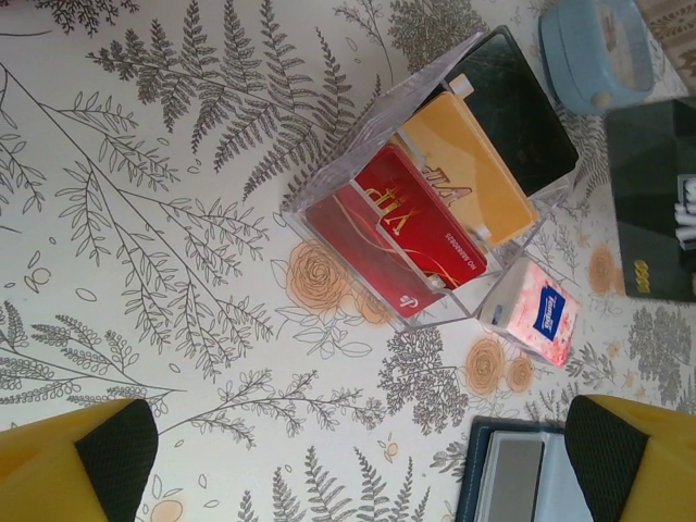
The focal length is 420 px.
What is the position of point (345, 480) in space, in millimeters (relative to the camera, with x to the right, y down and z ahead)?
(-4, 121, 234)

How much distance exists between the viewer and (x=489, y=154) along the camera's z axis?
0.21m

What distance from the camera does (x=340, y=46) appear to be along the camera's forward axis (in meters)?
0.23

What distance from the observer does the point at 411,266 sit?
20.9 centimetres

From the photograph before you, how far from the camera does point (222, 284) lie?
198mm

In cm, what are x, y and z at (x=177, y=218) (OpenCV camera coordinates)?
(-7.7, -1.9, 18.7)

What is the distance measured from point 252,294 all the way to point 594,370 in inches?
12.87

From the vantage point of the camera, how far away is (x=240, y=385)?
20.2 cm

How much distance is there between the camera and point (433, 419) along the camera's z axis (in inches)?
10.65

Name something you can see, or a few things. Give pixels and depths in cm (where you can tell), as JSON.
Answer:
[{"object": "pink tissue pack", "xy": [533, 315], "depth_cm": 28.1}, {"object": "clear plastic box", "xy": [325, 179]}, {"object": "orange credit card", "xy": [468, 179], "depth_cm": 21.5}]

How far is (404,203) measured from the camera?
20.5cm

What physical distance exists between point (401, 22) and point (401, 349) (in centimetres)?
19.9

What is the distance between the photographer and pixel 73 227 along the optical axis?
0.544ft

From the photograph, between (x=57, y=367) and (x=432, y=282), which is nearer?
(x=57, y=367)

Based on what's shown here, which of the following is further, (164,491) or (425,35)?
(425,35)

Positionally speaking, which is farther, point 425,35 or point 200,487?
point 425,35

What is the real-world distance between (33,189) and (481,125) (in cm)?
20.2

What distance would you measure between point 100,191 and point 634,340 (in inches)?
18.56
